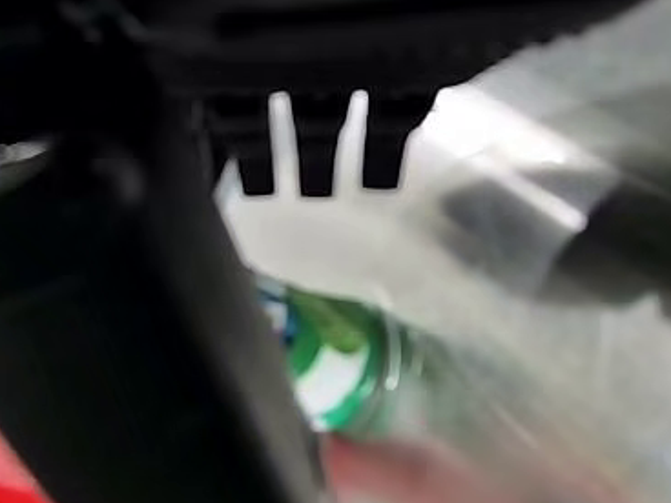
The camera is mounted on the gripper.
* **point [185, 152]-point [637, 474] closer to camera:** Point [185, 152].
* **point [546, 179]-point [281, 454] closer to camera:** Point [281, 454].
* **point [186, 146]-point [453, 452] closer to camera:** Point [186, 146].
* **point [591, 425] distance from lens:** 5.5 inches.
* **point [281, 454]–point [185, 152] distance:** 1.5 inches.
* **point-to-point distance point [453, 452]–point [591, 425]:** 1.6 inches.
